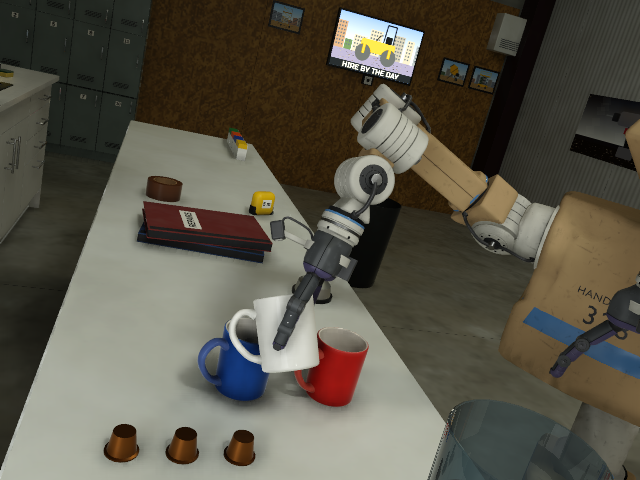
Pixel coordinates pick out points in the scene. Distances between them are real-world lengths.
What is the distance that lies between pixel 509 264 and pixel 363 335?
4.825 metres

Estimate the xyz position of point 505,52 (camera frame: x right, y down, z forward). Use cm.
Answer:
(207.4, -209.7, 655.4)

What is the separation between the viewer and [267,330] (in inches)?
29.43

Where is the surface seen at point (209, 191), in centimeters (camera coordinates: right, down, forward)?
(-35.8, -15.7, 189.9)

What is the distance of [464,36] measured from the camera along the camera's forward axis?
258.07 inches

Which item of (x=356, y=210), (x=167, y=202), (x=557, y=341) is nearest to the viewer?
(x=356, y=210)

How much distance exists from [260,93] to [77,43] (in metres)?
1.841

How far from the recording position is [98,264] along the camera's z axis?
3.809ft

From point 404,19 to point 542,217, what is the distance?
585.1 centimetres

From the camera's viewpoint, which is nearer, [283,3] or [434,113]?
[283,3]

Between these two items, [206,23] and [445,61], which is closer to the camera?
[206,23]

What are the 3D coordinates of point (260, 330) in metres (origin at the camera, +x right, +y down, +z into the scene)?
(-0.077, 0.117, 0.758)

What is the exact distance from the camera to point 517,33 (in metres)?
6.512

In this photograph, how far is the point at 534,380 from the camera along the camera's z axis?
3315mm

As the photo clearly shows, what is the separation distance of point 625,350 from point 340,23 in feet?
18.920

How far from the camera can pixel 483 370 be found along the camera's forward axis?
3280mm

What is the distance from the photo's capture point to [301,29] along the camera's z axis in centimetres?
611.3

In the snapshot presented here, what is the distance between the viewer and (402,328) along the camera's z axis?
3.566m

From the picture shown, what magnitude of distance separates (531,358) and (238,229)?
75.0 cm

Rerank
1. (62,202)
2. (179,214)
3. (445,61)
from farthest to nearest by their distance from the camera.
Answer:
(445,61) → (62,202) → (179,214)

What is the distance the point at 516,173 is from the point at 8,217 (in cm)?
523.3

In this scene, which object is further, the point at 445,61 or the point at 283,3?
the point at 445,61

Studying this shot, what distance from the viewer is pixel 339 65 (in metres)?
6.282
